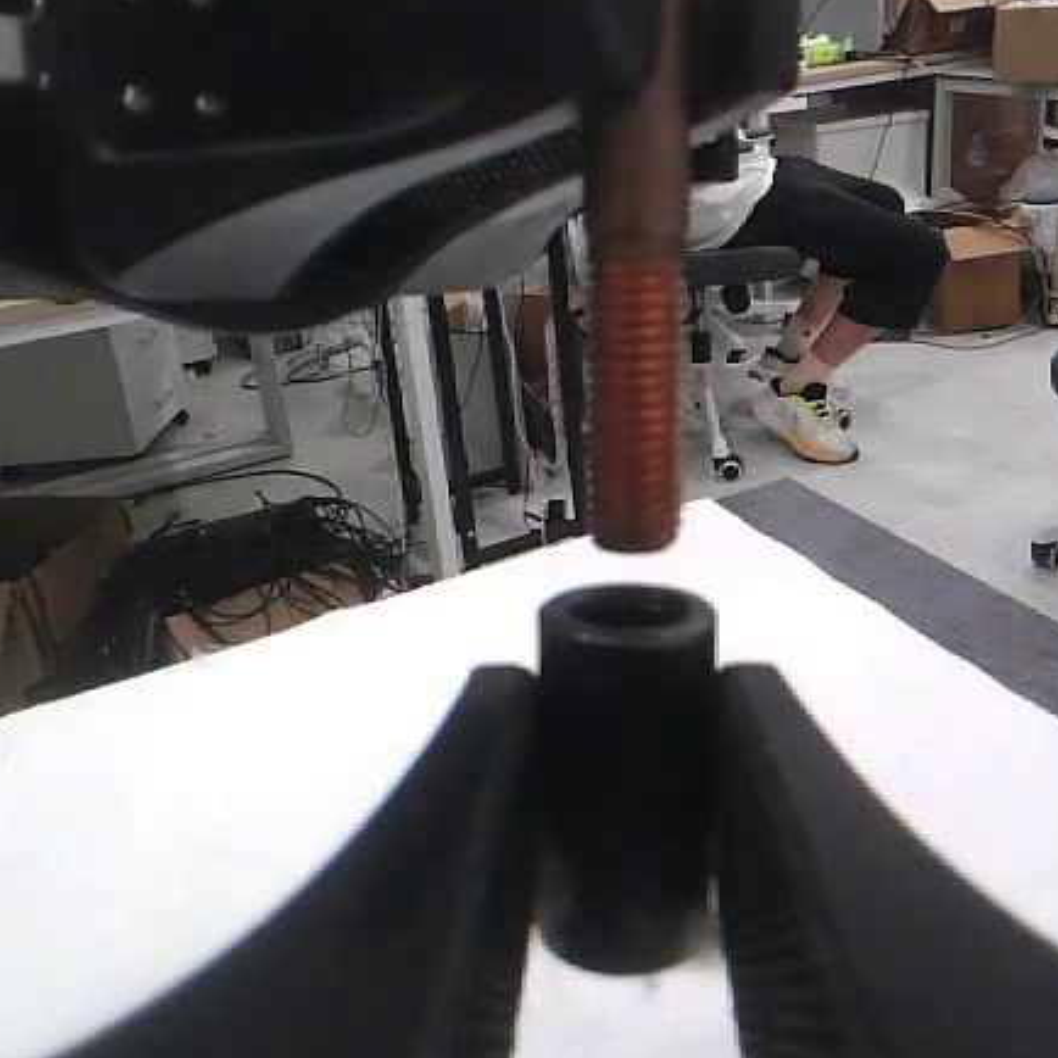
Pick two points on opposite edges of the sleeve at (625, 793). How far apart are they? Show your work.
Real size ≈ 3.5 cm
Opposite edges: (625, 586), (625, 976)
Size in the image = 976 − 586 = 390 px
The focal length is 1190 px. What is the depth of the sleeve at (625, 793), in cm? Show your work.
Distance = focal length × real size / size in the image = 1190 × 3.5 / 390 = 10.7 cm
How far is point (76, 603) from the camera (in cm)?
197.4
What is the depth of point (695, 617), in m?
0.110
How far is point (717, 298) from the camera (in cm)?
286.3
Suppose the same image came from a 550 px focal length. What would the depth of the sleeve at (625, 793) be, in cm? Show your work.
Distance = focal length × real size / size in the image = 550 × 3.5 / 390 = 4.9 cm
